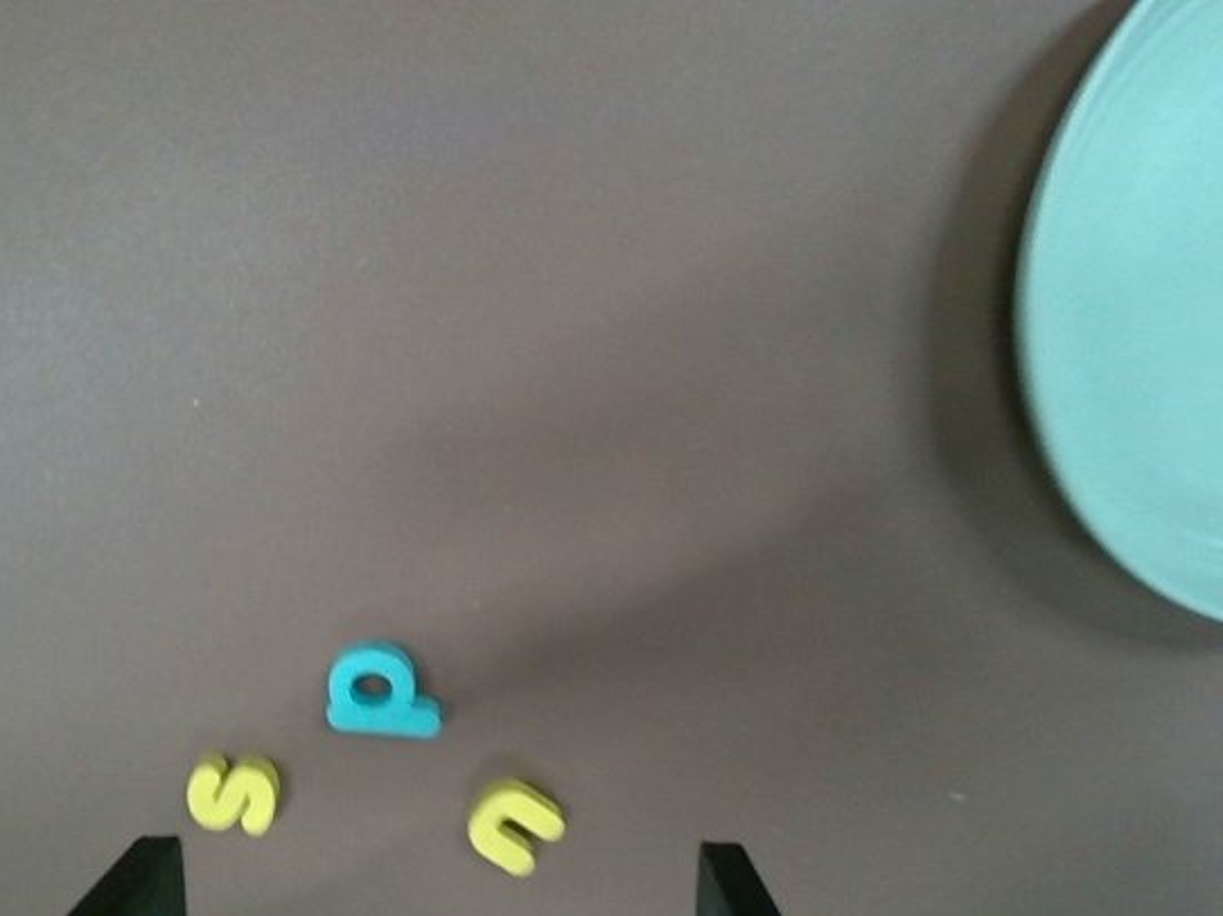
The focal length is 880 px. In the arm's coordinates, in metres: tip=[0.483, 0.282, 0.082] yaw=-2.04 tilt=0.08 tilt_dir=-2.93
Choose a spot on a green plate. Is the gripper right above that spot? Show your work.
Green plate: pixel (1156, 339)
Going straight down, the gripper lands at: (449, 694)
Gap right in the picture ≈ 0.198 m
Gap up in the picture ≈ 0.099 m
Picture right, in the arm's axes = (cos(yaw), sin(yaw)) = (cos(-2.04), sin(-2.04)) = (-0.452, -0.892)
Picture up, in the arm's axes = (-sin(yaw), cos(yaw)) = (0.892, -0.452)
Move = gap right × picture right + gap up × picture up = 0.198 × (-0.452, -0.892) + 0.099 × (0.892, -0.452) = (-0.001, -0.221) m
Target = tip + move = (0.483, 0.282) + (-0.001, -0.221) = (0.482, 0.061) m
Length of the move = √((-0.001)² + (-0.221)²) = 0.221 m
Lined up (within 0.02 m)? 0.221 ≥ 0.02, so no
